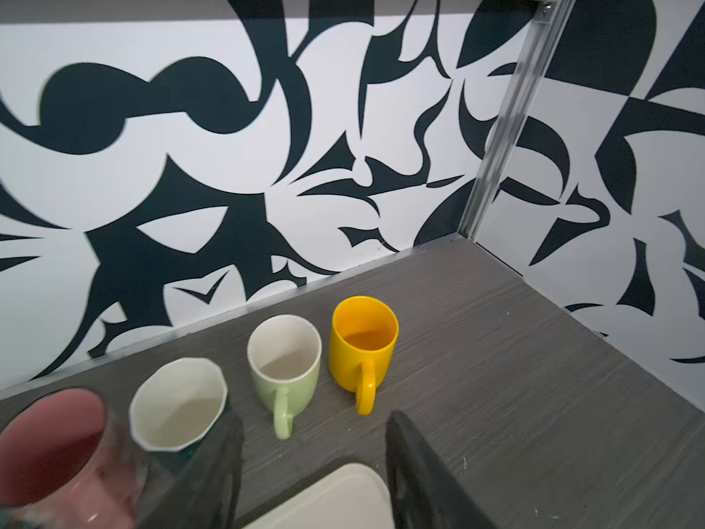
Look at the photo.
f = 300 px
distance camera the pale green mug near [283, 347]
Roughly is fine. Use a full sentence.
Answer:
From the viewpoint of this photo, the pale green mug near [283, 347] is 0.37m away.
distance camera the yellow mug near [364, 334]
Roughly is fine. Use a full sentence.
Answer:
From the viewpoint of this photo, the yellow mug near [364, 334] is 0.42m away.
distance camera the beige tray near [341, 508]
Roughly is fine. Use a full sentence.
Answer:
From the viewpoint of this photo, the beige tray near [341, 508] is 0.31m away.
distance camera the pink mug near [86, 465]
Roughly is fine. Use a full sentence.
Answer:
From the viewpoint of this photo, the pink mug near [86, 465] is 0.23m away.
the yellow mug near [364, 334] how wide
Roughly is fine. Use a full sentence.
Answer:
The yellow mug near [364, 334] has a width of 0.07m.
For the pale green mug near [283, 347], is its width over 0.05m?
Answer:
yes
